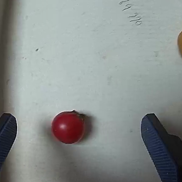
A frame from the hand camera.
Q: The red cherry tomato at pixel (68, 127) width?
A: around 0.9 in
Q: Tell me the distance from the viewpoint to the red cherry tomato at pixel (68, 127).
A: around 4.9 in
